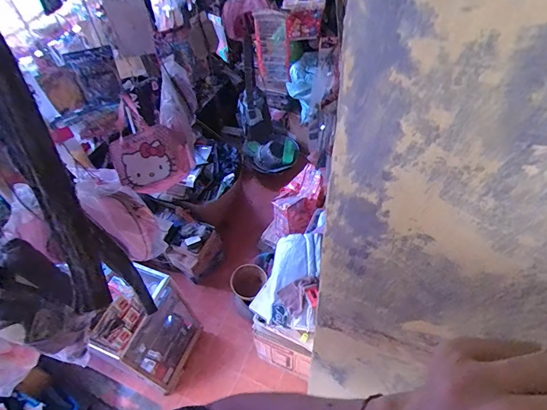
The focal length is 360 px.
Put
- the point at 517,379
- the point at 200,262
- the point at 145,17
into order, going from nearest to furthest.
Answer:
the point at 517,379
the point at 145,17
the point at 200,262

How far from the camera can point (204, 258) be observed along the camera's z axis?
2.803 metres

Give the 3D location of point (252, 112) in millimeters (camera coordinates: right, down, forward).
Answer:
(-115, -513, 2000)

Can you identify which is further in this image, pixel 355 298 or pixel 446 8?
pixel 355 298

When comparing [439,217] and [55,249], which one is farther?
[55,249]

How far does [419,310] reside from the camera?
0.762ft

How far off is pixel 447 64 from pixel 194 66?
2.189 m

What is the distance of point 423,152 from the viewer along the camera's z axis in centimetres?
14.0

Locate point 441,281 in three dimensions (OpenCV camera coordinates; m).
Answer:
(0.093, 0.043, 0.200)

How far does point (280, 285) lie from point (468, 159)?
80.74 inches

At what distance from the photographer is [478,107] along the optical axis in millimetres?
118

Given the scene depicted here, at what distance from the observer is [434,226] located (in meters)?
0.169

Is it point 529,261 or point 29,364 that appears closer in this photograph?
point 529,261

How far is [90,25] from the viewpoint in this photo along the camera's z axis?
155.2 centimetres

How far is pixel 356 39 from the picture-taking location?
0.117m

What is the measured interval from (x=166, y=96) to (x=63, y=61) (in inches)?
27.91

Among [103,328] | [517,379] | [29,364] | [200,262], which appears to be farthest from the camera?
[200,262]

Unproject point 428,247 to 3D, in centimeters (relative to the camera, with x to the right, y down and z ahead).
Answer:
(7.8, 2.2, 18.1)

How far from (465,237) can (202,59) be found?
2.093 metres

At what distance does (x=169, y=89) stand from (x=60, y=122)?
2.833 ft

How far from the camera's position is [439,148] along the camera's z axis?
0.445 feet

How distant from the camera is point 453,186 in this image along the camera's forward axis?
0.481ft

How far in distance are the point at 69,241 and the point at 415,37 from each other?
123.5 centimetres
